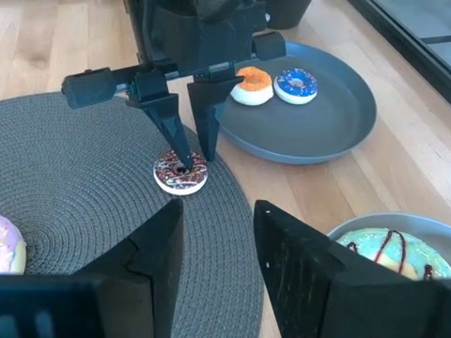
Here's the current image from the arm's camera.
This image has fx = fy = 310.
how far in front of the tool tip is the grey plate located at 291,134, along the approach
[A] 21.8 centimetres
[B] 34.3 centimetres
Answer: A
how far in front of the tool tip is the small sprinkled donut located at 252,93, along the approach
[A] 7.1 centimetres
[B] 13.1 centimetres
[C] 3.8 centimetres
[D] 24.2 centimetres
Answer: D
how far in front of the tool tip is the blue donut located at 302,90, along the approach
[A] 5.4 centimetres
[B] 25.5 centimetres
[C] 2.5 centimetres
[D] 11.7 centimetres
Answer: B
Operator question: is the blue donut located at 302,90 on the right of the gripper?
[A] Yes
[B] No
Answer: A
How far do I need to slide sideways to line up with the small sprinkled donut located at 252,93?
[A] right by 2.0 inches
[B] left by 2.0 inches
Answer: A
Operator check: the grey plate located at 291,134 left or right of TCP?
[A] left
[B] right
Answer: B
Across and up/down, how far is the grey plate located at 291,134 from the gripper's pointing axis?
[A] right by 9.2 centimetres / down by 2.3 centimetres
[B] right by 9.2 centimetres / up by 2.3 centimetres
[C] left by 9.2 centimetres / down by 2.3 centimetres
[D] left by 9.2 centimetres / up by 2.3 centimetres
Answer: A
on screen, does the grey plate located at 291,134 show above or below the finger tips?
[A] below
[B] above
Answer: B
